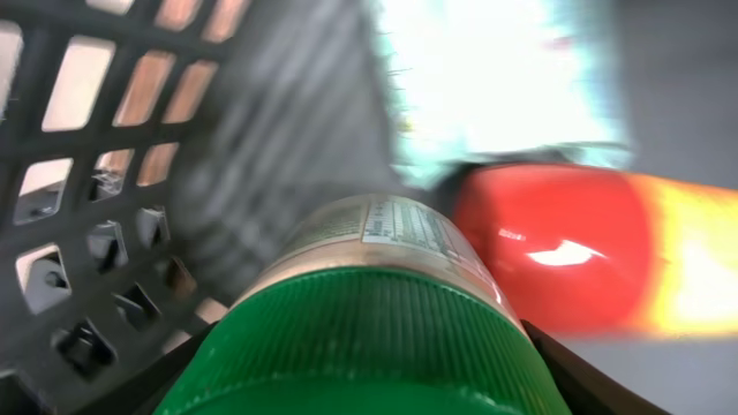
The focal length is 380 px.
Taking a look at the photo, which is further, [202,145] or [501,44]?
[202,145]

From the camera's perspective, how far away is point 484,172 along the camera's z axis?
13.6 centimetres

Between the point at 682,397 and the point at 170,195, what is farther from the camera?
the point at 682,397

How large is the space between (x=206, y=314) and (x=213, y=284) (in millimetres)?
14

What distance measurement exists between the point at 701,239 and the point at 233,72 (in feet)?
0.568

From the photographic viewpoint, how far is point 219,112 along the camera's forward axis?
0.157 m

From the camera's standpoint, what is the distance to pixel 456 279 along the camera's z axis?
7.3 cm

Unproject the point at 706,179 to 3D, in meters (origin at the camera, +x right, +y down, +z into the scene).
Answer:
(0.147, -0.013, 0.162)

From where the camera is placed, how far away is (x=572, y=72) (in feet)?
0.400

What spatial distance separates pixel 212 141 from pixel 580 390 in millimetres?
155

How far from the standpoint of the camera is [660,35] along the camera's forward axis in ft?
0.473

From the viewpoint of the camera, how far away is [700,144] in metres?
0.157

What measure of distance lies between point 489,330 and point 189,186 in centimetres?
14.7

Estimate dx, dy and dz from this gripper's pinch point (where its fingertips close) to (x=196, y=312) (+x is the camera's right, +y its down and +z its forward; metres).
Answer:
(-0.076, 0.013, 0.071)

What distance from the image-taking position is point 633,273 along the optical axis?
11.4 centimetres

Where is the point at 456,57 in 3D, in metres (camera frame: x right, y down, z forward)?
(0.029, -0.050, 0.124)

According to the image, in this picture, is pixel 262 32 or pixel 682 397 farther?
pixel 682 397

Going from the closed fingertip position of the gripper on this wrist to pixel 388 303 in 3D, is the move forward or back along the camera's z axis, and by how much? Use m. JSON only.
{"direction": "back", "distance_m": 0.034}

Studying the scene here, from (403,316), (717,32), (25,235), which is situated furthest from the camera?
(717,32)

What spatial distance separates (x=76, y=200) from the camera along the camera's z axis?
119 millimetres

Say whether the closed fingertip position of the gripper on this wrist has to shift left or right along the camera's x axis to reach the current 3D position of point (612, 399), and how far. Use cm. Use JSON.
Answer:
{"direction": "right", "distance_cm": 3.9}

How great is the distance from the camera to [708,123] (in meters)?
0.153

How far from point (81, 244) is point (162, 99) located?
5.6 centimetres

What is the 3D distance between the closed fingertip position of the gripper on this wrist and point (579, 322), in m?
0.073

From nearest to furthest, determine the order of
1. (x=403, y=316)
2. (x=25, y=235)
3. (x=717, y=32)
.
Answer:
1. (x=403, y=316)
2. (x=25, y=235)
3. (x=717, y=32)

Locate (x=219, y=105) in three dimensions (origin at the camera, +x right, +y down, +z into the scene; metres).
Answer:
(-0.063, -0.043, 0.155)
